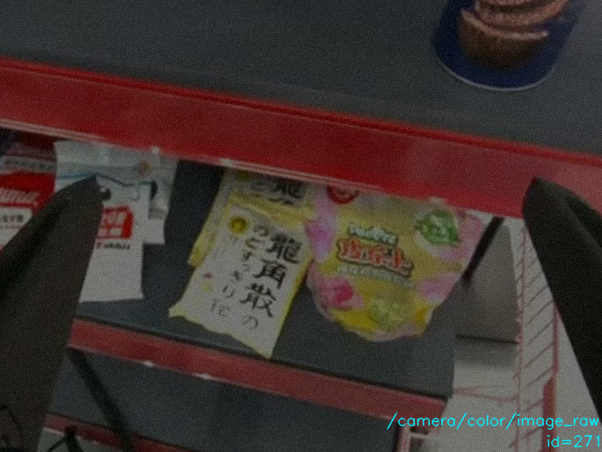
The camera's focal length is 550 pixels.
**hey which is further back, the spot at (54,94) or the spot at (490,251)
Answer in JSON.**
{"estimate": "spot at (490,251)"}

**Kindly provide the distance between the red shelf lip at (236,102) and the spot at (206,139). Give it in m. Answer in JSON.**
{"estimate_m": 0.028}

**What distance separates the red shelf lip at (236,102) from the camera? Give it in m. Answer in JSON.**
{"estimate_m": 0.287}

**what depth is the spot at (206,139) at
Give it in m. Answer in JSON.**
{"estimate_m": 0.299}

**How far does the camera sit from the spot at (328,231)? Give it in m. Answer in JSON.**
{"estimate_m": 0.567}

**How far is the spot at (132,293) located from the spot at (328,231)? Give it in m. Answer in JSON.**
{"estimate_m": 0.262}

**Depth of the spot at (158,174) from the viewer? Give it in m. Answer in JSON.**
{"estimate_m": 0.721}

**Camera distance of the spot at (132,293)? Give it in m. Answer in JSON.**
{"estimate_m": 0.659}

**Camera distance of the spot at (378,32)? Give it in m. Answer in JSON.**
{"estimate_m": 0.312}

